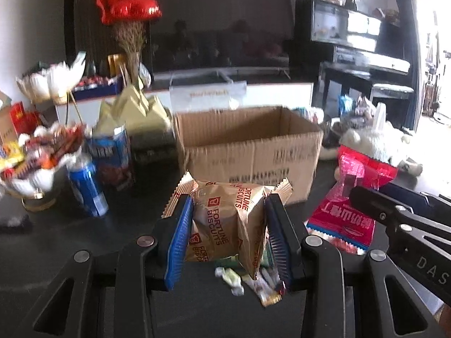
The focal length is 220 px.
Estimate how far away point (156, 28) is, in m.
1.42
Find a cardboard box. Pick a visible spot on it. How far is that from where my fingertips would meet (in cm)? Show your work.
Where the fingertips would meet: at (228, 201), depth ≈ 13.1 cm
Cardboard box: at (256, 145), depth ≈ 31.5 cm
Ahead = object depth - fingertip depth = 31.5 - 13.1 = 18.4 cm
Right of the fingertips ≈ 4.0 cm
Down from the fingertips ≈ -3.3 cm
Distance = sqrt(ahead^2 + right^2 + down^2) = sqrt(18.4^2 + 4.0^2 + (-3.3)^2) = 19.1 cm
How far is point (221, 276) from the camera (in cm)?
27.3
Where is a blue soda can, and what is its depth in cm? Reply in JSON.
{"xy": [86, 189], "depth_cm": 32.4}
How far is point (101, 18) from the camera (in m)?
1.28
